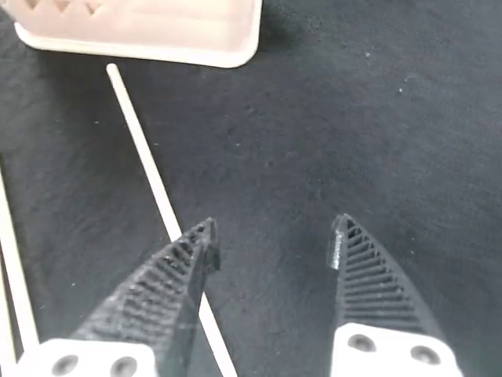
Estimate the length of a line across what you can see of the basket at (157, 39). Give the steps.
Real size ≈ 14.4 cm
Edge pixels: (17, 34), (259, 34)
Size in pixels = 259 − 17 = 242 px
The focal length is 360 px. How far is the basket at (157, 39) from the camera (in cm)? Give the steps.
Depth = focal length × real size / size in pixels = 360 × 14.4 / 242 = 21.4 cm
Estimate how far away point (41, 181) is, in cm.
19.2
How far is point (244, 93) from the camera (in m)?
0.208
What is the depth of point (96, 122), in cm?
20.1
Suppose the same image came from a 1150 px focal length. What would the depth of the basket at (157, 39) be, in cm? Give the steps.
Depth = focal length × real size / size in pixels = 1150 × 14.4 / 242 = 68.4 cm
